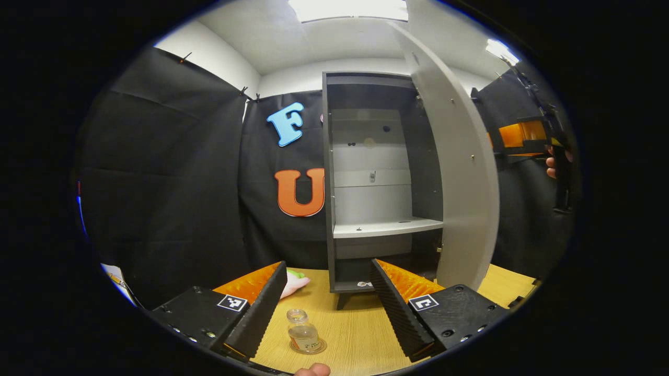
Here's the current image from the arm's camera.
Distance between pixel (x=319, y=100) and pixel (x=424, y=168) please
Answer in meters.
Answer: 0.837 m.
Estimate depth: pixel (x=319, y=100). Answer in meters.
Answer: 0.962 m.
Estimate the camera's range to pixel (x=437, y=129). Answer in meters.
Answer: 0.400 m.
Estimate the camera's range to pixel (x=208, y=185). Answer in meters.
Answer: 0.700 m.
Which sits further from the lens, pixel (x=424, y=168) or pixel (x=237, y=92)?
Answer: Pixel (x=237, y=92).
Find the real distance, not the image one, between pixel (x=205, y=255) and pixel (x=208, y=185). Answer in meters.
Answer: 0.426 m.
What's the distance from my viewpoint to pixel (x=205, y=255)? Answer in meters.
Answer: 0.624 m.
